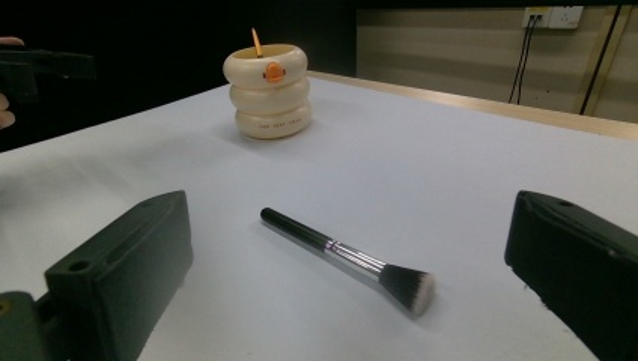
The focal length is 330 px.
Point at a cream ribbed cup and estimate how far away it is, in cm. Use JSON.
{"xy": [267, 78], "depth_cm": 36.3}
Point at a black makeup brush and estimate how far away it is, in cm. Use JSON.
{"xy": [408, 283], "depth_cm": 18.7}
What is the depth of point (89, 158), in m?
0.422
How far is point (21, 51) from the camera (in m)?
0.310
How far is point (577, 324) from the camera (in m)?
0.069
